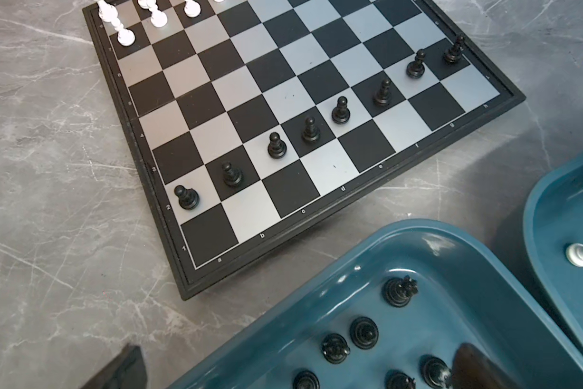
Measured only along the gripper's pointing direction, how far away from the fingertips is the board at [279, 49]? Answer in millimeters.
268
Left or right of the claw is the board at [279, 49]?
left
